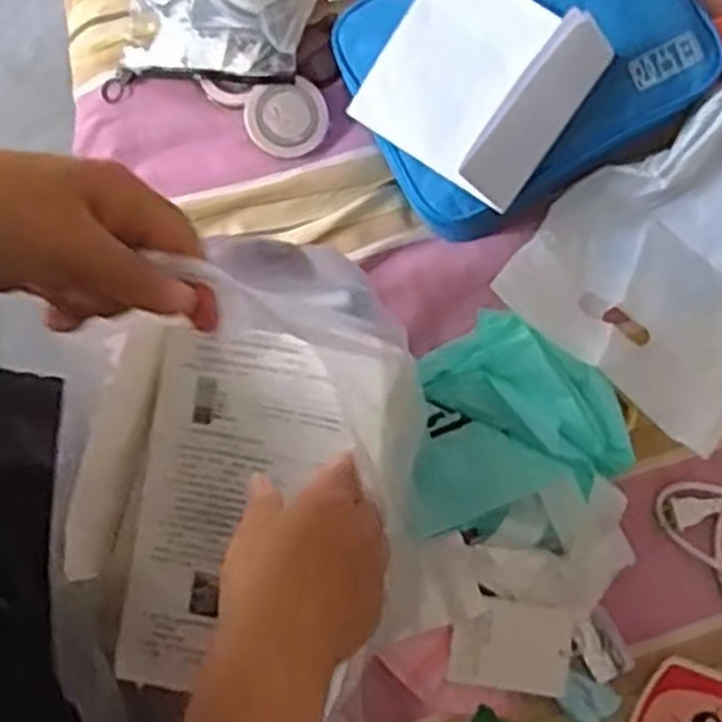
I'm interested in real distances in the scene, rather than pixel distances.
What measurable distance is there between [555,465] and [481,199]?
0.208m

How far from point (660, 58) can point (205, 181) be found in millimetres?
368

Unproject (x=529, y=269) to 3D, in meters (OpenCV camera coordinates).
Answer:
(0.132, -0.073, 0.687)

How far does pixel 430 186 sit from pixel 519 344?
140mm

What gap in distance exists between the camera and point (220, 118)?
2.410 ft

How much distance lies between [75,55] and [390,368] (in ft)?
1.415

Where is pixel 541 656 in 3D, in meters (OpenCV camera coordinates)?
(0.137, 0.219, 0.686)

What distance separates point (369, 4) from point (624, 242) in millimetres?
273

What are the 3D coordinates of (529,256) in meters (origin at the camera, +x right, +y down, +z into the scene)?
(0.132, -0.084, 0.689)

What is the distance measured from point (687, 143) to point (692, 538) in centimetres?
30.5

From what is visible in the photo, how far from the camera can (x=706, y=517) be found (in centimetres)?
70.1

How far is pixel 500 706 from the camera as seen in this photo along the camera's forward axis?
691 mm

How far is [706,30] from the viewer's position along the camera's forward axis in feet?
2.083

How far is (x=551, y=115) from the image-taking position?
63.3 centimetres

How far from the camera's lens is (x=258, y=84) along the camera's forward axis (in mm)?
716

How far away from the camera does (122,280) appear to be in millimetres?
355

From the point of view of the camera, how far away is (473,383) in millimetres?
692

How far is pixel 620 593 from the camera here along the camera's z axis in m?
0.700
